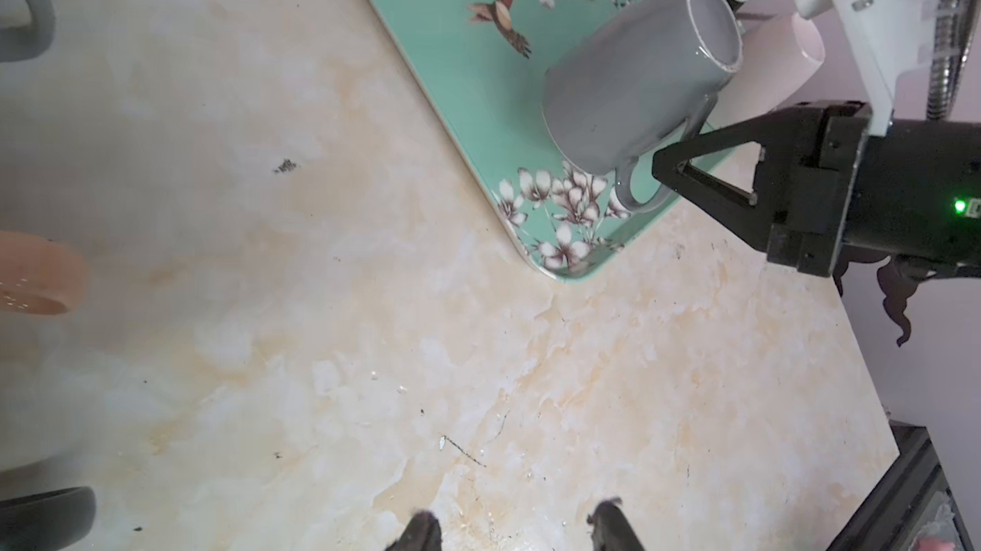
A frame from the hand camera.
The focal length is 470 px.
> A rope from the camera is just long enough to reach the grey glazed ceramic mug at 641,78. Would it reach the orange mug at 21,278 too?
yes
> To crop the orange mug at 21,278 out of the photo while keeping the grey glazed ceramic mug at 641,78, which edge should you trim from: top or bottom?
bottom
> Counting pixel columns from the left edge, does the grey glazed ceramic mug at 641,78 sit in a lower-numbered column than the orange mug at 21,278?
no
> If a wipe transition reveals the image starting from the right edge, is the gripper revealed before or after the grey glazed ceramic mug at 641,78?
after
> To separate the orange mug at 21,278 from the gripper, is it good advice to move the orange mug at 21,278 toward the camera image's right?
no
